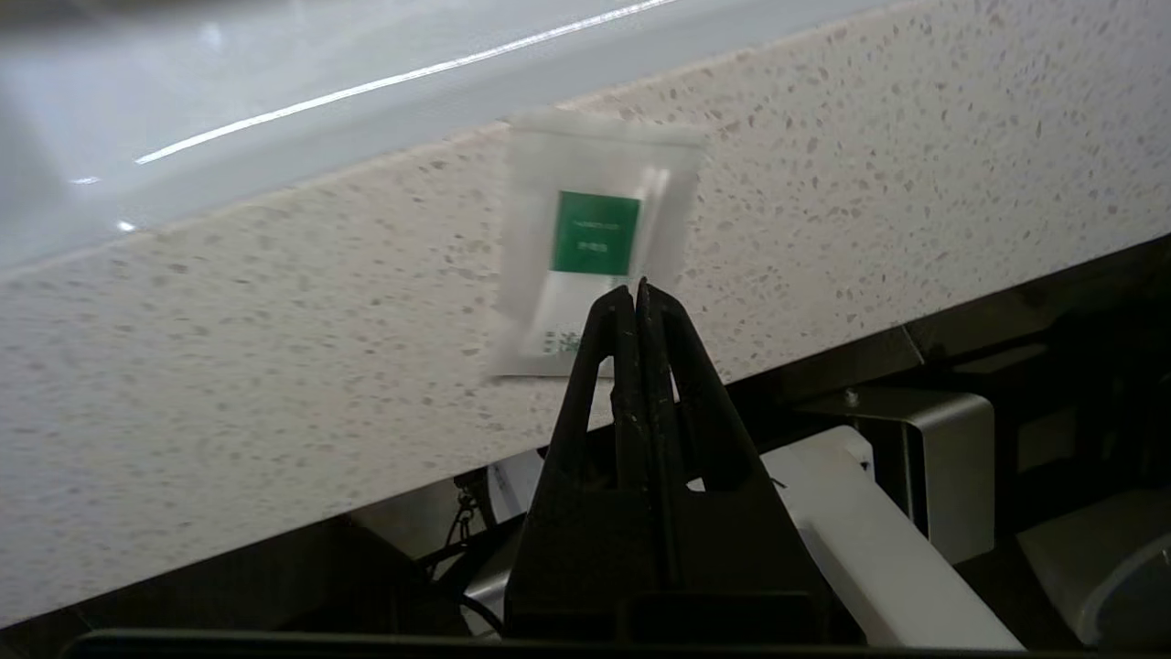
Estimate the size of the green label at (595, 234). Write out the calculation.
Physical span ~ 2.8 cm
Endpoints: (591, 272), (600, 195)
Span in pixels = sqrt((600 - 591)**2 + (272 - 195)**2) = 78 px
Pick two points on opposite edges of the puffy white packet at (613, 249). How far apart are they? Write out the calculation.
Physical span ~ 6.7 cm
Endpoints: (503, 240), (683, 255)
Span in pixels = sqrt((683 - 503)**2 + (255 - 240)**2) = 181 px
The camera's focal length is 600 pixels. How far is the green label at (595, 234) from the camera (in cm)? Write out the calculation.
Distance from the camera = focal length * physical span / span in pixels = 600 * 2.8 / 78 = 21.5 cm
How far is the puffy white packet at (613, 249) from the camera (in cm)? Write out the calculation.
Distance from the camera = focal length * physical span / span in pixels = 600 * 6.7 / 181 = 22.2 cm
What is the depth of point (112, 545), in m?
0.23
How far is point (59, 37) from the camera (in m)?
0.27
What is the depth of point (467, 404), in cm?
23.5
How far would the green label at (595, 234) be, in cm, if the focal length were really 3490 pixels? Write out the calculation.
Distance from the camera = focal length * physical span / span in pixels = 3490 * 2.8 / 78 = 125.3 cm
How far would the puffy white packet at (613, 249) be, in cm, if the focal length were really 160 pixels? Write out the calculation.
Distance from the camera = focal length * physical span / span in pixels = 160 * 6.7 / 181 = 5.9 cm
